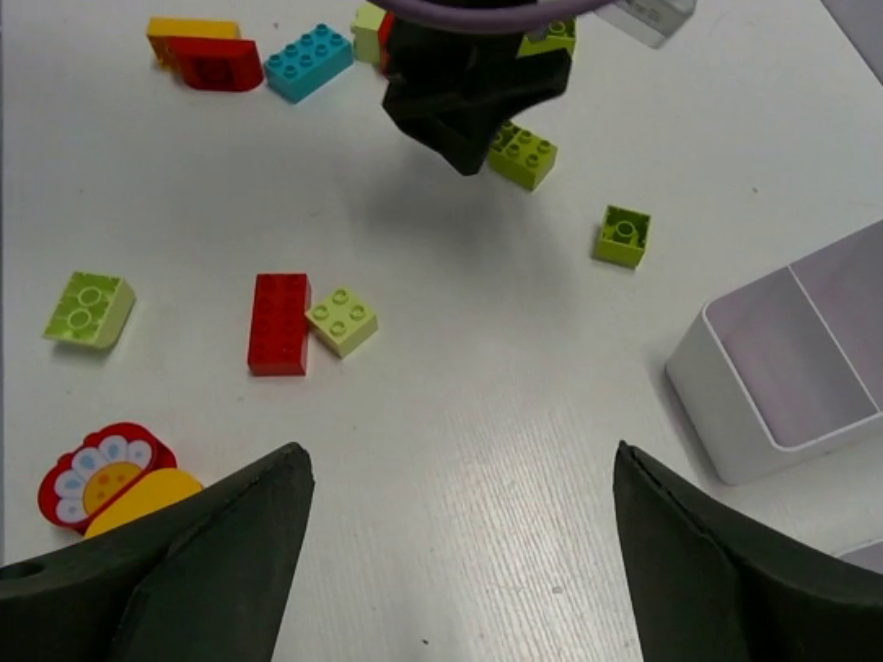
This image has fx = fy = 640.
If this image is rotated 90 degrees clockwise, would the small lime brick at [342, 318] end up above or below the gripper?
Options: above | below
Answer:
above
If the aim is to nudge the green lego at [92, 310] so it ends up nearer the small lime brick at [342, 318], should the gripper contact the green lego at [92, 310] on its left or right side from the camera's perspective?
Options: right | left
Answer:
left
Say the green lego at [92, 310] is blown rightward. Does it drift toward the edge or the middle of the image?
Options: the edge | the middle
Answer:
the middle
Assuming x increases rightward, does the white bin at [787, 379] have a larger x-coordinate than the image's centre pixel?
Options: yes | no
Answer:
yes
